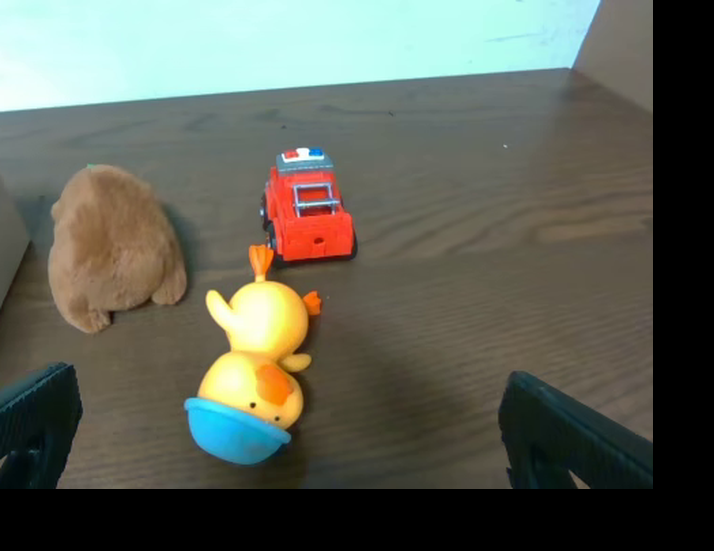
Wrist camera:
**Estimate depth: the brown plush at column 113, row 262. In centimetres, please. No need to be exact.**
roughly 28 cm

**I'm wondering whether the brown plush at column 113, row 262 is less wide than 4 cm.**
no

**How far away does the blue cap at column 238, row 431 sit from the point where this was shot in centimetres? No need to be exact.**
roughly 20 cm

